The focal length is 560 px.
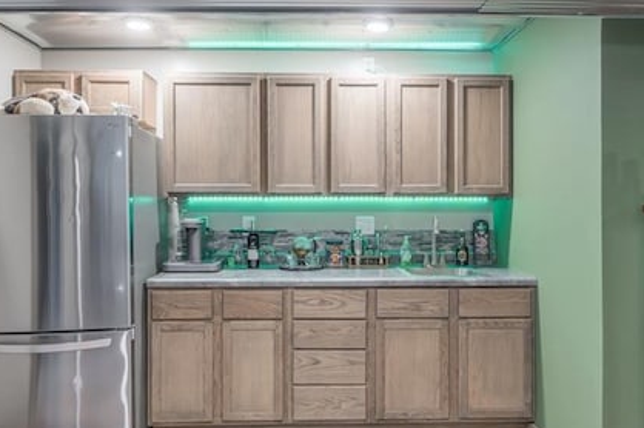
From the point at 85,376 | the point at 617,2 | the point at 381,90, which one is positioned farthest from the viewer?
the point at 381,90

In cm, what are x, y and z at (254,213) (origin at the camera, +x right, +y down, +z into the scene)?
(-49, -1, 415)

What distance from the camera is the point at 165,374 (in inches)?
136

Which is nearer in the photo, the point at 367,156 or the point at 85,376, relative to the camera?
the point at 85,376

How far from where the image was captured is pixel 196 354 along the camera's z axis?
136 inches

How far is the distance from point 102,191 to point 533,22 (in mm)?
2709

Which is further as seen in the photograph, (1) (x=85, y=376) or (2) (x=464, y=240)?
(2) (x=464, y=240)

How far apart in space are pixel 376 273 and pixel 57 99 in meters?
2.21

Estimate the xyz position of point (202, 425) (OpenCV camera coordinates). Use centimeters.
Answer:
(-73, 130, 350)

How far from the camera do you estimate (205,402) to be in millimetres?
3461

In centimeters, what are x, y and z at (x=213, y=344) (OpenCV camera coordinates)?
(-66, 79, 346)

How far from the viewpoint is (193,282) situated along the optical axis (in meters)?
3.45

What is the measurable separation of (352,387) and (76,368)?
1578mm

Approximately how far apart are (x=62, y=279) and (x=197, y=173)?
1153 mm

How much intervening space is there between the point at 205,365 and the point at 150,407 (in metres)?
0.41

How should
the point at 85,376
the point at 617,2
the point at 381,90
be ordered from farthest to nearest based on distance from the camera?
the point at 381,90
the point at 85,376
the point at 617,2

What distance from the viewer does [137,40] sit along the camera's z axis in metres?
3.94

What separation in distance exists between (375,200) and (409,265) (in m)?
0.53

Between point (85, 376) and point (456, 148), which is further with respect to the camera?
point (456, 148)

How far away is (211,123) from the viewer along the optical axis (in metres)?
3.82

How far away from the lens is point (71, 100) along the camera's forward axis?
125 inches

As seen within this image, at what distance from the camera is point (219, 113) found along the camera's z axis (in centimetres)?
381

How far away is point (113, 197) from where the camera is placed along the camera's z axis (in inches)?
122
